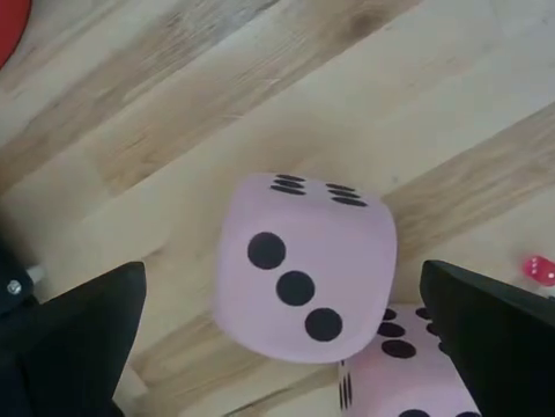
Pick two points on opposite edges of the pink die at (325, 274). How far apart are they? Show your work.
True size ≈ 7.8 cm
Edges: (219, 254), (390, 287)
Apparent size = √((390 - 219)² + (287 - 254)²) = 174 px
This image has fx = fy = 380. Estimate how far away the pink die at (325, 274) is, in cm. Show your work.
Distance = focal length × true size / apparent size = 380 × 7.8 / 174 = 17.0 cm
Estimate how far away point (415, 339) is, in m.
0.200
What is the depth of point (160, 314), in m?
0.265
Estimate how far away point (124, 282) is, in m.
0.090
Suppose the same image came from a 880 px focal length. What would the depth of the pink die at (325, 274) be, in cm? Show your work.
Distance = focal length × true size / apparent size = 880 × 7.8 / 174 = 39.4 cm
